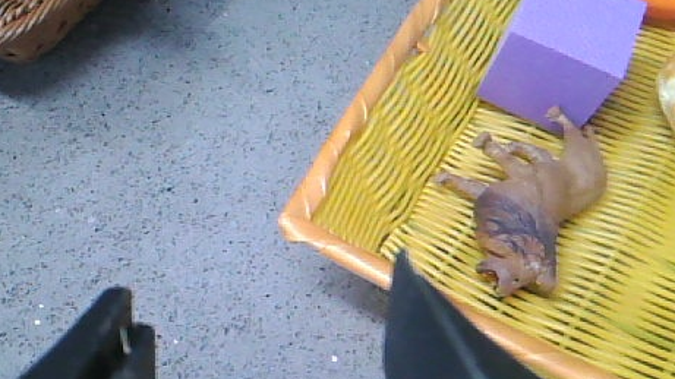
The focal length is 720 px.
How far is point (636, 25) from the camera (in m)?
0.39
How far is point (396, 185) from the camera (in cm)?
37.3
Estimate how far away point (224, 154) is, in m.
0.43
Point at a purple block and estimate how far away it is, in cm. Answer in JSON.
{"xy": [568, 43], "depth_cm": 37.4}
